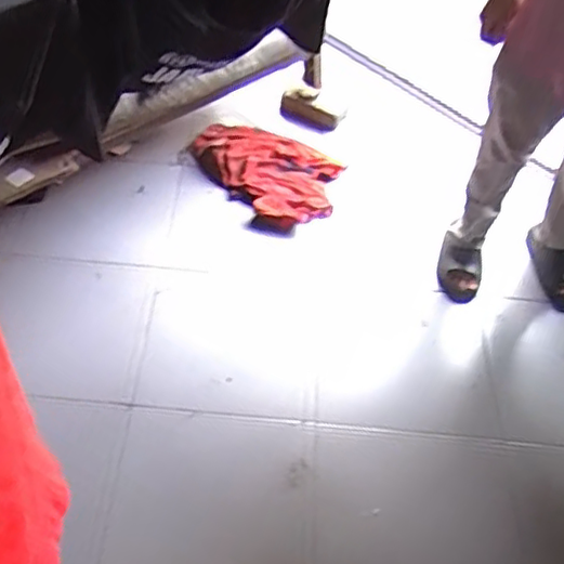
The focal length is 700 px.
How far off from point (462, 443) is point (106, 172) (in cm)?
117.5

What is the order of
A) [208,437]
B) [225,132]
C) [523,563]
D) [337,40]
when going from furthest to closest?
[337,40] → [225,132] → [208,437] → [523,563]

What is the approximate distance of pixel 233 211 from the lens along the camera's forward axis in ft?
6.30

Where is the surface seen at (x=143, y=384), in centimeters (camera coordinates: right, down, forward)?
(-31.1, 23.1, 156.9)

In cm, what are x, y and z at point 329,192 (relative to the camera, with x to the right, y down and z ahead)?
(13.4, -25.4, 199.3)

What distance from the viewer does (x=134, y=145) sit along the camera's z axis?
6.281 ft

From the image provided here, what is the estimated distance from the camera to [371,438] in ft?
4.85

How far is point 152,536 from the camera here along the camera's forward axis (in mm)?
1361

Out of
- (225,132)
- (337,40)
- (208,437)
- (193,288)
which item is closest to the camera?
(208,437)

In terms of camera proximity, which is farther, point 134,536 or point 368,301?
point 368,301

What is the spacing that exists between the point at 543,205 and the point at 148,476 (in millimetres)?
1211

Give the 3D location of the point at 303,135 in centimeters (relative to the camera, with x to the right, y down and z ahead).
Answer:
(6.8, -46.3, 222.5)

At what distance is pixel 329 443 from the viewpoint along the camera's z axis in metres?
1.48

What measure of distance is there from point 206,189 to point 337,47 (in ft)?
2.48

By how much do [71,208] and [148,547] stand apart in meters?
1.01

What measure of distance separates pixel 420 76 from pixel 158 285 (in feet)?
3.39

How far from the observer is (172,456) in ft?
4.77

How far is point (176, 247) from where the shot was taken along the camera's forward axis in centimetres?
196.2

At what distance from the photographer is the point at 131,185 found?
194.1cm

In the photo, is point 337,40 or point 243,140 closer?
point 243,140

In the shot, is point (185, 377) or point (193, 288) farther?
point (193, 288)

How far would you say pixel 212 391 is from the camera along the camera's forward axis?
1.55m

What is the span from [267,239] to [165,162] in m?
0.36
